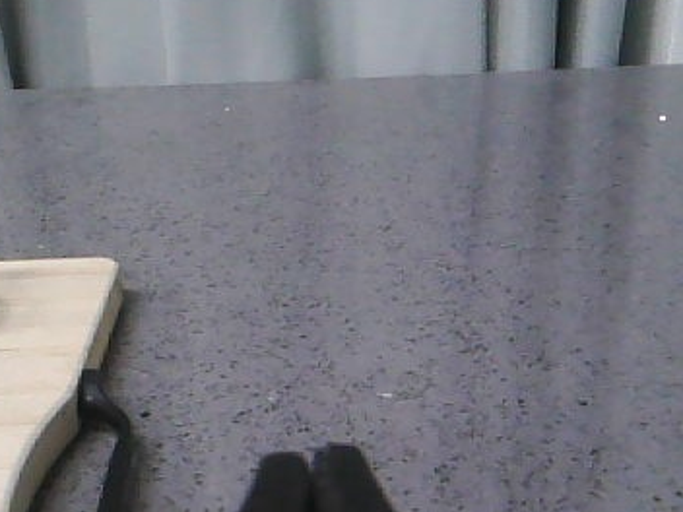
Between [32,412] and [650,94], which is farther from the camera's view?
[650,94]

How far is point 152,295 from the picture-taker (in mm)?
398

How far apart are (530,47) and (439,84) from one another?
75 mm

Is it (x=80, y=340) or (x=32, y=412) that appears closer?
(x=32, y=412)

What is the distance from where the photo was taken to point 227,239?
1.468 feet

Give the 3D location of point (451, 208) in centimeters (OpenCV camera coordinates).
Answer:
(5.5, -2.4, 47.5)

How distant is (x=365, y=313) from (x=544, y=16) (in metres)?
0.384

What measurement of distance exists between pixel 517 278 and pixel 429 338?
63mm

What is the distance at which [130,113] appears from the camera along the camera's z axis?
630 mm

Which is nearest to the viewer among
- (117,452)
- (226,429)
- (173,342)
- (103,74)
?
(117,452)

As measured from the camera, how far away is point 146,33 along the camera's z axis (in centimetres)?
68.9

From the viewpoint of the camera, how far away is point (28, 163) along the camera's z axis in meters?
0.547

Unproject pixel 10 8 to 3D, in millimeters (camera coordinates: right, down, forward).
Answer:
(-236, -177, 679)

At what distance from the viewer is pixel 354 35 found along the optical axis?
68.9cm

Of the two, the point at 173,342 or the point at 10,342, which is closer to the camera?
the point at 10,342

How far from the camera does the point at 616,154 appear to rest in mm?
538

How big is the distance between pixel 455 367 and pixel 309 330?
0.061 metres

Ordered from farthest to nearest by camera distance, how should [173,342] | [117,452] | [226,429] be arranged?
1. [173,342]
2. [226,429]
3. [117,452]

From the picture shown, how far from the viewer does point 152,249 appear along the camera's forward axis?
0.440m

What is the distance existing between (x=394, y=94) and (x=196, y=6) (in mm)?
154

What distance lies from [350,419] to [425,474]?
3.7cm

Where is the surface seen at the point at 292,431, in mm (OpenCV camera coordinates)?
(-16, 57, 309)

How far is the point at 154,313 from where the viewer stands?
38.4 cm
